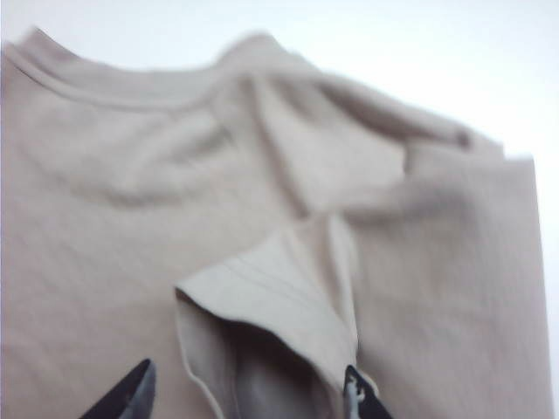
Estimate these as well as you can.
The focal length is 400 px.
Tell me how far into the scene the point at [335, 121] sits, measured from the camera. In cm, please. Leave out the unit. 19.8
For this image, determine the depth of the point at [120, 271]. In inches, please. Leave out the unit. 8.3
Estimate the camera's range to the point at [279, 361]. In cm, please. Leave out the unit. 16.4
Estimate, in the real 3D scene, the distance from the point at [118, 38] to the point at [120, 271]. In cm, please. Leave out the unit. 15.3
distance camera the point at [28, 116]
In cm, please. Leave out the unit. 25.6
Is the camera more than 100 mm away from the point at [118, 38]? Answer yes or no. yes
